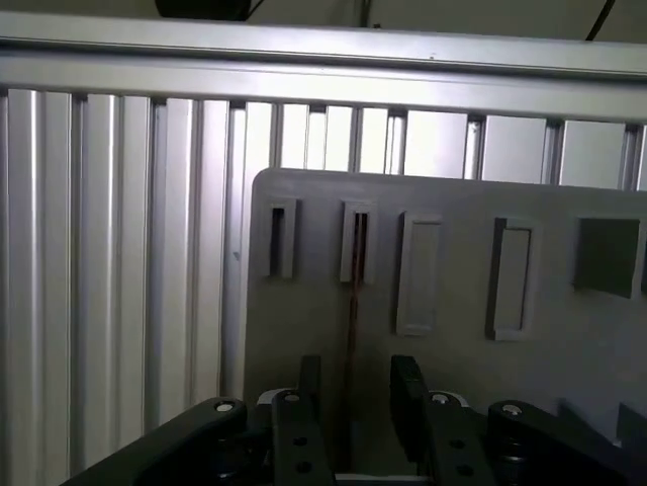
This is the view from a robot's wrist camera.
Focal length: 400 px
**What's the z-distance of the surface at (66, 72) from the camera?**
7.7 in.

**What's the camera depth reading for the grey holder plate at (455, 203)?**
7.5 in.

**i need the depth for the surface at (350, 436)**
7.8 in.

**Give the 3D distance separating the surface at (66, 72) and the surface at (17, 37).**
1.0 in.

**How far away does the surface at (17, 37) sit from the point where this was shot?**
7.6 in.

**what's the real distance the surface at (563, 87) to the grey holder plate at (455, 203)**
3.2 in.

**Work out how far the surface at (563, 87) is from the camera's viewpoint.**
7.7 in.

